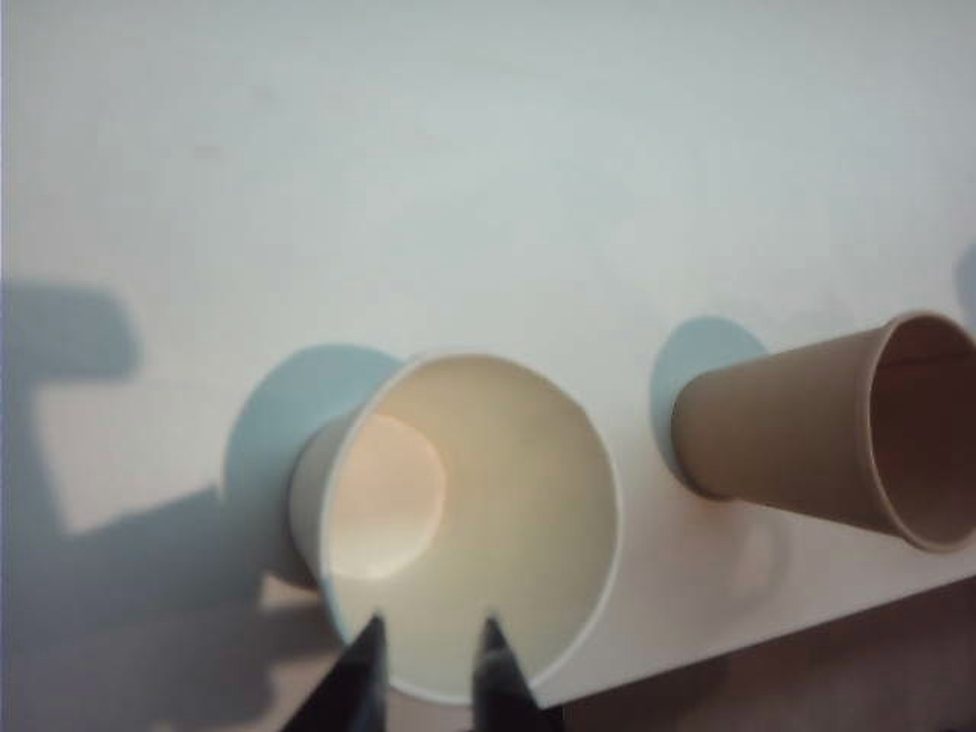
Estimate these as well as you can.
To line up with the tan cup at (848, 430), the gripper must shift right.
To be level with the tan cup at (848, 430), the gripper must still advance 102 millimeters.
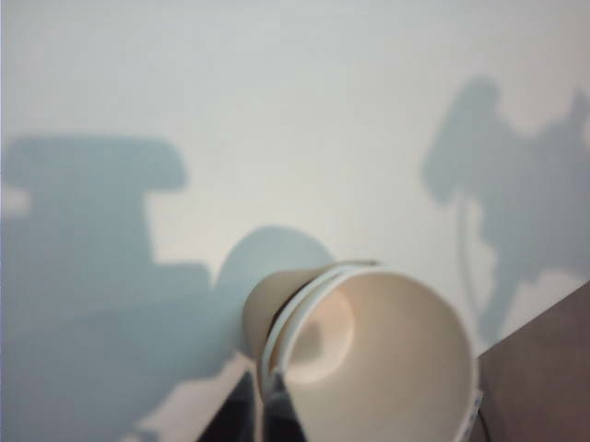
To line up with the tan cup, the gripper must shift right.
To be level with the tan cup, the gripper must still advance 84 millimeters.
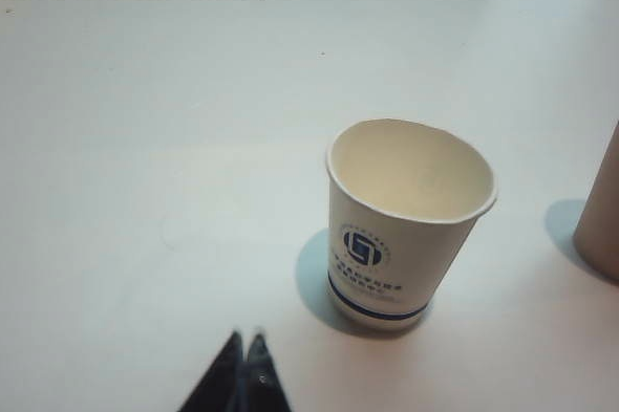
To line up with the tan cup at (596, 234), the gripper must shift right.
To be level with the tan cup at (596, 234), the gripper must still advance 153 millimeters.
